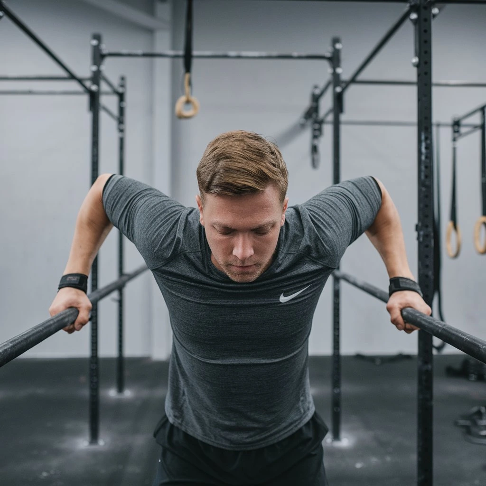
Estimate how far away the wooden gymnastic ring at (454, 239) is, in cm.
319.3
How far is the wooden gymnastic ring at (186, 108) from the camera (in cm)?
235.5
